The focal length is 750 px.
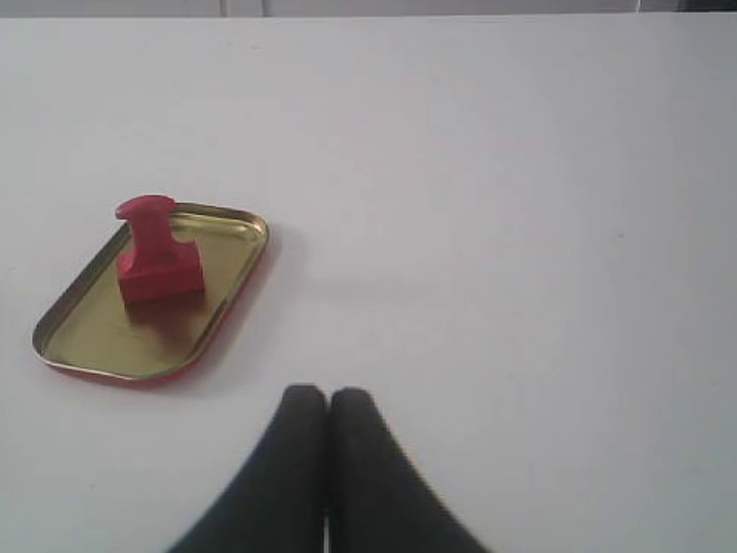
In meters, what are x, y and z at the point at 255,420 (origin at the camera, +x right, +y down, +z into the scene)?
(-0.050, 0.064, 0.338)

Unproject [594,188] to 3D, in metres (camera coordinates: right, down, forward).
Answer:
(0.139, -0.055, 0.475)

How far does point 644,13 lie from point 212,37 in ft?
1.344

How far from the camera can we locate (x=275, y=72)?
0.621 meters

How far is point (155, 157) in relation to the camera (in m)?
0.522

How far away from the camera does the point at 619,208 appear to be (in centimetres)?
45.8

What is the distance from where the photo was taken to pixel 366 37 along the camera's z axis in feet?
2.206

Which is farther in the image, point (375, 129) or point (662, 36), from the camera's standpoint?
point (662, 36)

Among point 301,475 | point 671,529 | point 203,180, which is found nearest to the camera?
point 301,475

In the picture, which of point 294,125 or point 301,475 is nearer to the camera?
point 301,475

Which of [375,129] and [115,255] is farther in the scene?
[375,129]

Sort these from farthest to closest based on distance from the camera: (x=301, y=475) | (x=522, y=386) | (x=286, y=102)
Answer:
(x=286, y=102), (x=522, y=386), (x=301, y=475)

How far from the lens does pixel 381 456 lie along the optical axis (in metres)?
0.095

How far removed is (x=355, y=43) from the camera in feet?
2.177

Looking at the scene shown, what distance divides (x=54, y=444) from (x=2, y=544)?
0.158ft

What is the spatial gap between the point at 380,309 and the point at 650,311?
134mm

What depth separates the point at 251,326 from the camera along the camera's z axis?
38.7cm

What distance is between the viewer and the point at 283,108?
1.877ft

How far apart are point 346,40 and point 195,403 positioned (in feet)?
1.394

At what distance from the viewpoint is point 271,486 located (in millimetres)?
86

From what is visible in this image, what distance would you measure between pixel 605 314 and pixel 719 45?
1.187 ft

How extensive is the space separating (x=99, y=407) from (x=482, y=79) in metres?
0.394

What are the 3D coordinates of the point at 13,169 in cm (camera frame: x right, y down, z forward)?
(-24.7, -7.4, 51.3)
